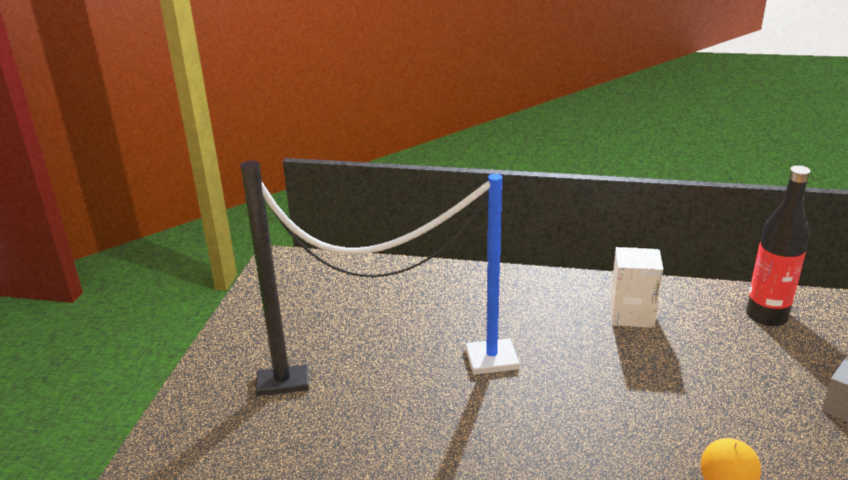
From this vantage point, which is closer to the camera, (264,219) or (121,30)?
(264,219)

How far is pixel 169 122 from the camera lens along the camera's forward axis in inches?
134.94

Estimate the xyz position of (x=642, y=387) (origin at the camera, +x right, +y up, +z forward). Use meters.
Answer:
(0.367, -0.248, 1.363)

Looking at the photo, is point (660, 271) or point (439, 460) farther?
point (660, 271)

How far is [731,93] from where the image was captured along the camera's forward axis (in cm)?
484.4

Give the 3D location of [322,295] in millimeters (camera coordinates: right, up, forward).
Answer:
(-203, -111, 1624)

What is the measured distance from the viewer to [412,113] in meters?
4.218

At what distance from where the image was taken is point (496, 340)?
140.5 centimetres

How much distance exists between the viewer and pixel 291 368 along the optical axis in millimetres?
1408

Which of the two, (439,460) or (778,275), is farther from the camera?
(778,275)

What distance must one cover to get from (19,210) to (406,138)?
1949 millimetres

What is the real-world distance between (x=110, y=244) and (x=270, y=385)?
238.6 cm

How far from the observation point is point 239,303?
1.608 m

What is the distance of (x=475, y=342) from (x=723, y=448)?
468 mm

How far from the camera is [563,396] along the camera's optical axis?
1349 mm

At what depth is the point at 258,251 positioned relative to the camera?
1246 millimetres

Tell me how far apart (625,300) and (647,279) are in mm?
59

